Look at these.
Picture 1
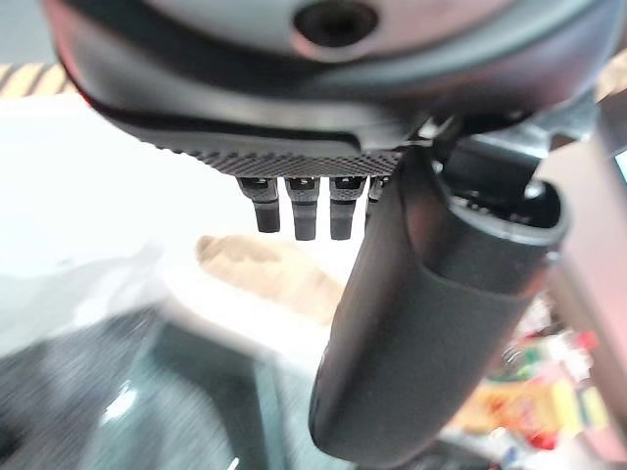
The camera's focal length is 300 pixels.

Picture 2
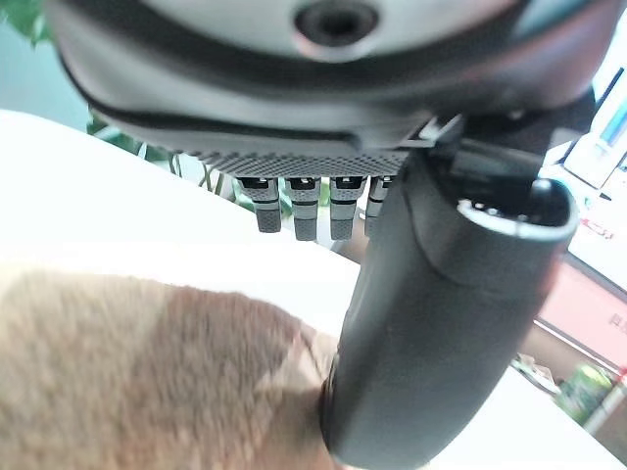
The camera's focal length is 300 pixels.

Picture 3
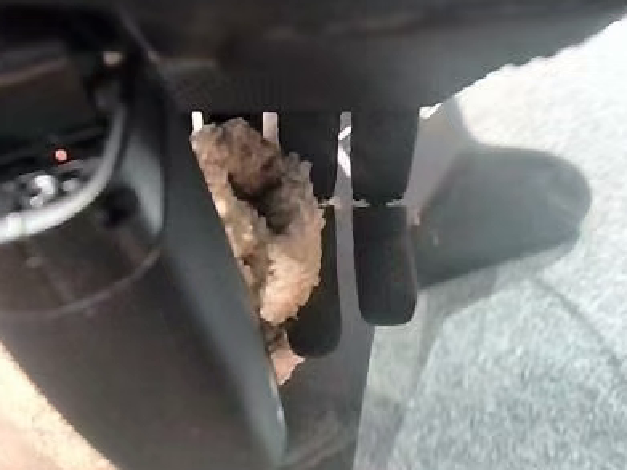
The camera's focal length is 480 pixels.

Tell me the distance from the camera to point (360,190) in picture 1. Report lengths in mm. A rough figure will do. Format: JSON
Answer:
{"estimate_mm": 130}
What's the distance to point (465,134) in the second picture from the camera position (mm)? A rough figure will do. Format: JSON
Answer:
{"estimate_mm": 51}
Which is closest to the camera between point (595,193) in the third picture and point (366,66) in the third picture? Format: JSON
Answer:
{"estimate": "point (366,66) in the third picture"}
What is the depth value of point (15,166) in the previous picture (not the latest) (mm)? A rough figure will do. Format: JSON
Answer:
{"estimate_mm": 161}
